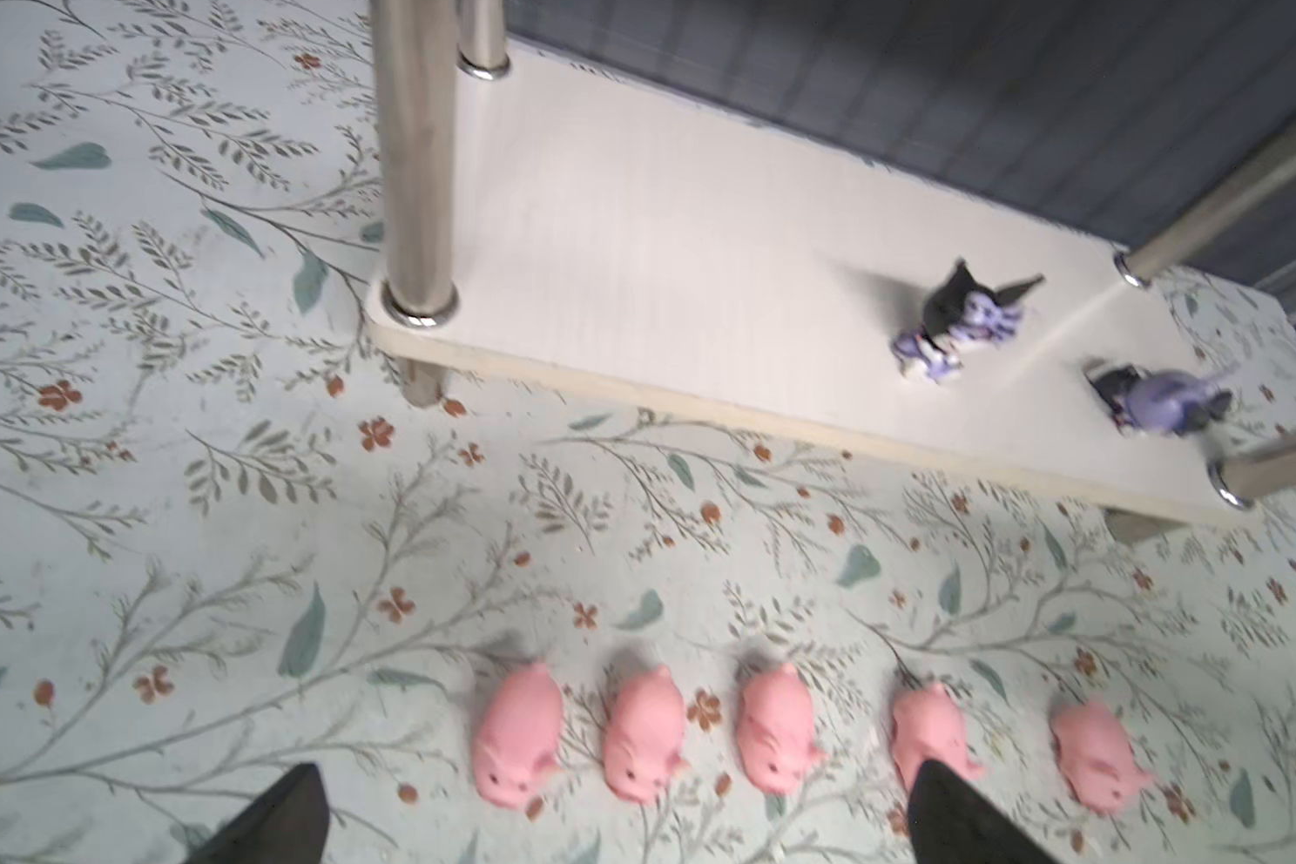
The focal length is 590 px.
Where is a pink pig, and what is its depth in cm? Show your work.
Position in the image: (514, 749)
Edge pixels: (477, 731), (559, 738)
Span in the image = √((559 - 477)² + (738 - 731)²) = 82 px
Physical span ≈ 3.1 cm
Depth = focal length · physical span / span in the image = 590 · 3.1 / 82 = 22.3 cm
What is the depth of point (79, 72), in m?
0.32
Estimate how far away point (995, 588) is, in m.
0.35
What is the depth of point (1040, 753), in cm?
31.0
